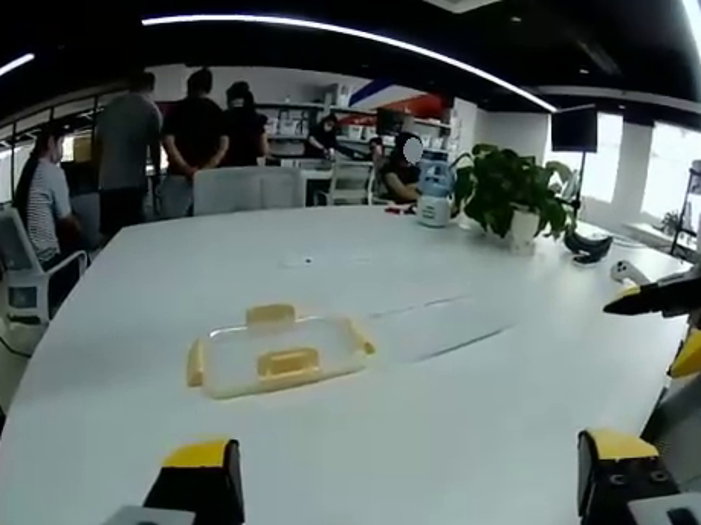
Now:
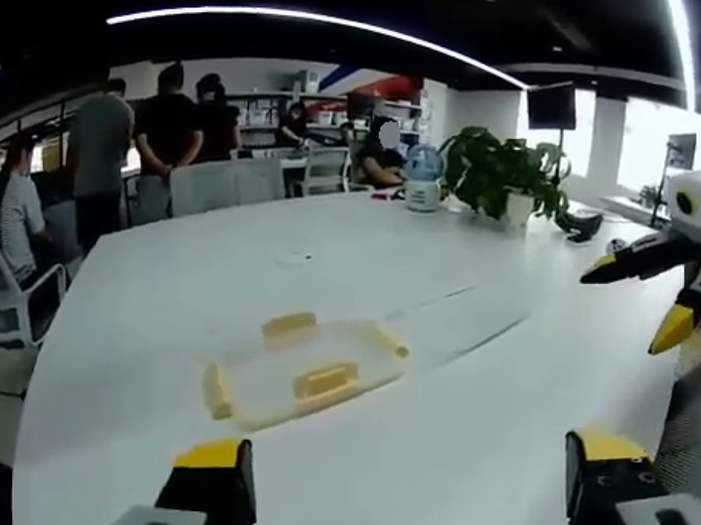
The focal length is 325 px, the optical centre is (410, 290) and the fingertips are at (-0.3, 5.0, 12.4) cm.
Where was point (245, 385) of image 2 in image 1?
[219, 360]
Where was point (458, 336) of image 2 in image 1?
[431, 339]
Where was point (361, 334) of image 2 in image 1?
[333, 329]
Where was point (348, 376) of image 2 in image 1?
[310, 361]
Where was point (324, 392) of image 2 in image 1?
[285, 373]
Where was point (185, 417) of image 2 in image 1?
[166, 383]
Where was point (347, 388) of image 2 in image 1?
[308, 372]
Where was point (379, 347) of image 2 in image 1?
[348, 341]
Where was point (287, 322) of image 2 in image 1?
[268, 311]
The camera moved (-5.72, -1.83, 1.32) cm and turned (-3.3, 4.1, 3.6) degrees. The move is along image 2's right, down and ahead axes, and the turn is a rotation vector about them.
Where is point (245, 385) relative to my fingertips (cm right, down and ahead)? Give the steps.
Match in image 1: (219, 360)
Lens distortion: too large to triangulate
Depth: about 27.3 cm
Right of the camera: about -15.9 cm
Down from the camera: about 9.1 cm
Offset = (right, down, depth) - fingertips = (-15.9, 9.1, 27.3) - (-0.3, 5.0, 12.4) = (-15.6, 4.1, 14.9) cm
Would closing now pinch that exact spot? no
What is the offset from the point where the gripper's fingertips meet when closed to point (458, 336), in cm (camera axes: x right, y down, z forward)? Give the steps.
Match in image 1: (431, 339)
Lens distortion: small
With the camera's turn undone = (431, 339) rotated by (3.3, -4.1, -3.6) degrees = (410, 319)
Shift in x = 410 - 458 = -48 px
Pixels from centre = 410 - 410 = 0 px
Depth = (focal length * move right - pixels from centre * move ahead) / shift = (325 * (-5.72) - 0 * 1.32) / (-48) = (-1859 - 0) / (-48) = -1859 / (-48) = 38.7 cm
Right of the camera = (x - centre x) * depth / focal length = (458 - 410) * 38.7 / 325 = 5.7 cm
Down from the camera = (y - centre y) * depth / focal length = (336 - 290) * 38.7 / 325 = 5.5 cm
Offset = (right, down, depth) - fingertips = (5.7, 5.5, 38.7) - (-0.3, 5.0, 12.4) = (6.0, 0.5, 26.3) cm
Would closing now pinch that exact spot? no
